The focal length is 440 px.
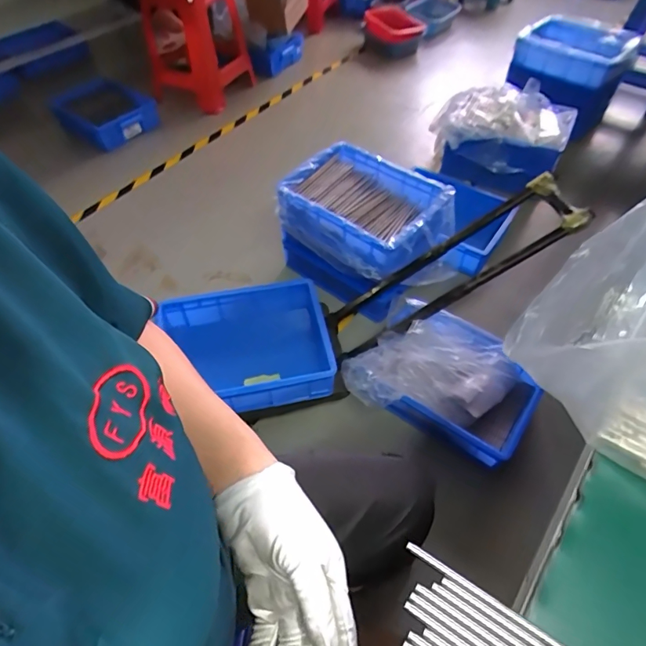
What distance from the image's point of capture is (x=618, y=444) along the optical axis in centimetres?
32.2

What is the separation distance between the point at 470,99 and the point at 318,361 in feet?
3.386

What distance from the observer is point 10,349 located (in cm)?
17.6

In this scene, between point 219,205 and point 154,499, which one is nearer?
point 154,499

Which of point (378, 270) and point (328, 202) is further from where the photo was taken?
point (328, 202)

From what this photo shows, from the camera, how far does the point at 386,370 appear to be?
108.3 centimetres

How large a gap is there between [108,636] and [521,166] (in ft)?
5.261

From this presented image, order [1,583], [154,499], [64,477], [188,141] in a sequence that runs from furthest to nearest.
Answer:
1. [188,141]
2. [154,499]
3. [64,477]
4. [1,583]

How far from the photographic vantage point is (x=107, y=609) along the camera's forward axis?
0.564ft

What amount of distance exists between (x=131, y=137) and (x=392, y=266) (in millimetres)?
1311

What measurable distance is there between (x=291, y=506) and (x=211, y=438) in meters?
0.074

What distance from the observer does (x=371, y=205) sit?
1.245 meters

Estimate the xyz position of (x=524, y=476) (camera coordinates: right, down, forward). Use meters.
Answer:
(0.451, 0.342, 0.984)

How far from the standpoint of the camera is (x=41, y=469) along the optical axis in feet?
0.556

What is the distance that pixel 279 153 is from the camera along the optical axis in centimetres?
180.2

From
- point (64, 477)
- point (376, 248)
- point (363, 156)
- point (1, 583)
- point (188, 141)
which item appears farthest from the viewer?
point (188, 141)

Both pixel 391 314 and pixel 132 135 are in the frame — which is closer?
pixel 391 314

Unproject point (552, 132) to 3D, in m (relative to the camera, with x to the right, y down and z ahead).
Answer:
(0.734, -0.608, 1.409)

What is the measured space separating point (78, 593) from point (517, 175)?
5.341 feet

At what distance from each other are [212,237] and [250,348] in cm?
78.8

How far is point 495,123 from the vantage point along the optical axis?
144.8 centimetres

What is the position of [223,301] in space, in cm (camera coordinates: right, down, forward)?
(-26.2, -5.7, 115.5)

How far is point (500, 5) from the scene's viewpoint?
1.871 m
